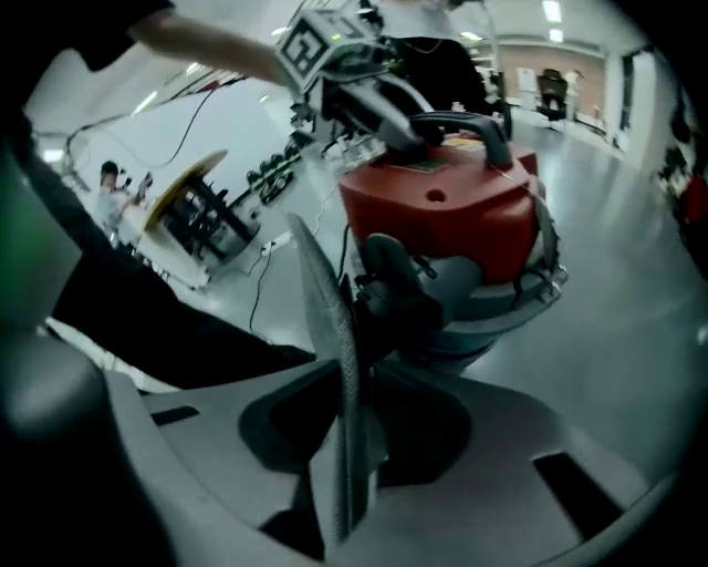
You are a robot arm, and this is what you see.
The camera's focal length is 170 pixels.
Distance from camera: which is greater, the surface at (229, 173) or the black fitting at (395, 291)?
The surface at (229, 173).
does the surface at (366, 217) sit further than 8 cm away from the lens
Yes.
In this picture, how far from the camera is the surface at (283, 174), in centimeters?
Roughly 203.3 cm.
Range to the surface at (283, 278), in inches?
Roughly 33.4 in.
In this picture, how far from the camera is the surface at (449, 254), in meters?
Roughly 0.114 m.
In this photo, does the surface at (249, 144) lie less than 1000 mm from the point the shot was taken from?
No.
